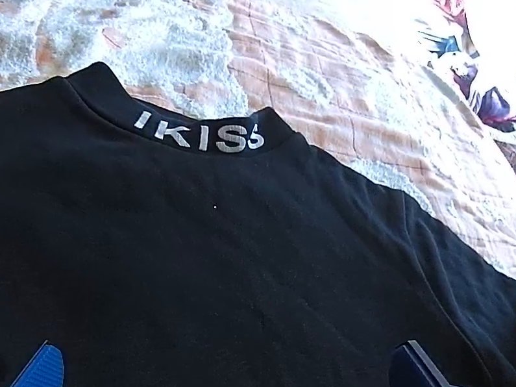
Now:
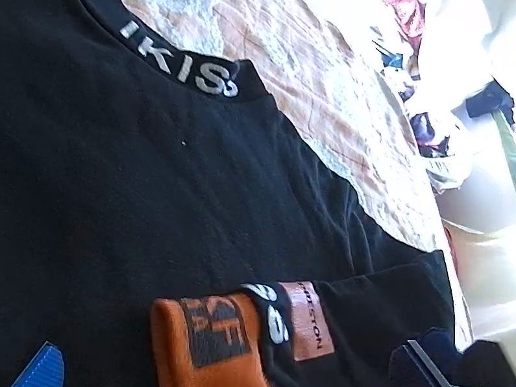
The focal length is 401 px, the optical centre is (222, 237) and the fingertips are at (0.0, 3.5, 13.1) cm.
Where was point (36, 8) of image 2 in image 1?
[51, 128]
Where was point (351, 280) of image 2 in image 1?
[421, 288]
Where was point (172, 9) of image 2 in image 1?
[187, 82]
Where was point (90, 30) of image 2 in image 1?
[104, 132]
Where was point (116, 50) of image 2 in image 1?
[132, 142]
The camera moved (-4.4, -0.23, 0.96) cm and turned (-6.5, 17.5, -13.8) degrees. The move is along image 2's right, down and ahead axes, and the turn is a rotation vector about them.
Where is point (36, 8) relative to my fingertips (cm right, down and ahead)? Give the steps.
In image 1: (51, 128)
Lens distortion: too large to triangulate
Depth by eye ~ 15.1 cm
Right of the camera ~ -8.7 cm
Down from the camera ~ -10.8 cm
Offset = (right, down, depth) - fingertips = (-8.7, -10.8, 15.1) - (0.0, 3.5, 13.1) = (-8.7, -14.3, 2.0) cm
Between the fingers? no
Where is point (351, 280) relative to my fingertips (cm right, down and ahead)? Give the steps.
In image 1: (421, 288)
Lens distortion: too large to triangulate
Depth by eye ~ 24.6 cm
Right of the camera ~ 8.3 cm
Down from the camera ~ 2.8 cm
Offset = (right, down, depth) - fingertips = (8.3, 2.8, 24.6) - (0.0, 3.5, 13.1) = (8.3, -0.7, 11.5) cm
Between the fingers? no
